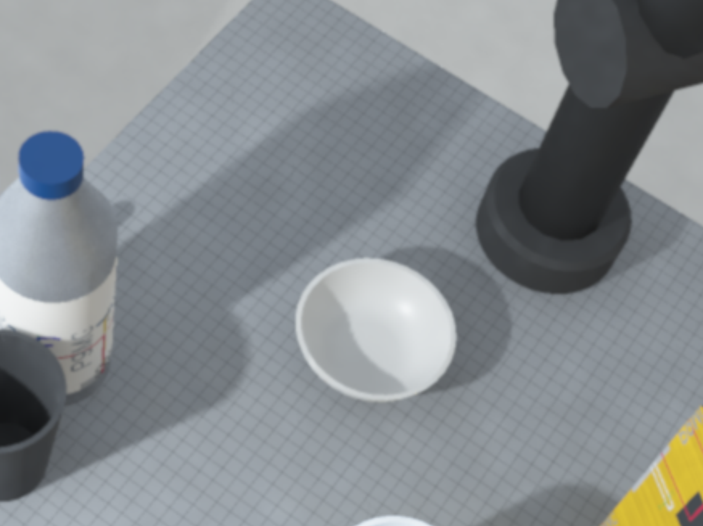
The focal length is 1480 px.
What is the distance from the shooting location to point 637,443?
2.848ft

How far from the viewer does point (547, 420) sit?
0.866 meters

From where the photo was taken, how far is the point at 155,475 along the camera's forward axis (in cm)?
80.6

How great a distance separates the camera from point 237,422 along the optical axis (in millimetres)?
832

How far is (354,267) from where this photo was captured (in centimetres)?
86.9

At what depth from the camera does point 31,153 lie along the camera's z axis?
0.672 m

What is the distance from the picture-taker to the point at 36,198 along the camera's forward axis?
0.681 m

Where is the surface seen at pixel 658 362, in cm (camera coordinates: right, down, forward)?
(18.5, 6.0, 90.0)

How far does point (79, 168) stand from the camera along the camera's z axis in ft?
2.206

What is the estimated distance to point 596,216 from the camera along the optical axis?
87.7cm

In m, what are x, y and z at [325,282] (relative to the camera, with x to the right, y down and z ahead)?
(-0.015, 0.011, 0.863)
